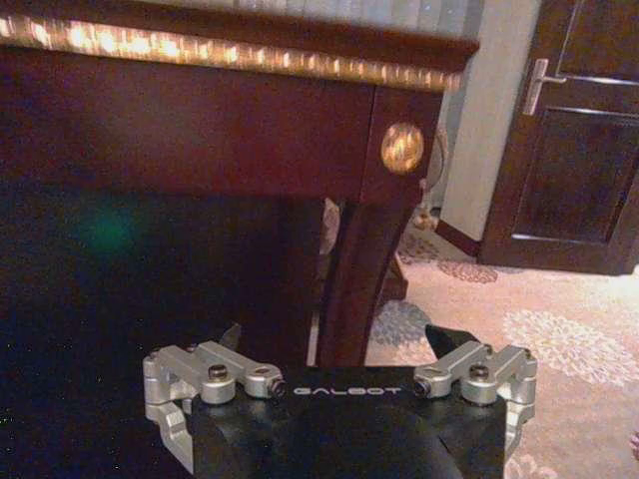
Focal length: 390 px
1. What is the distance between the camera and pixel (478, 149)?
2.17 metres
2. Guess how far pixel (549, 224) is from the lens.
2.00 metres
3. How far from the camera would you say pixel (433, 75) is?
0.35 metres
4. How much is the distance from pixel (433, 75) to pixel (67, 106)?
0.31 metres
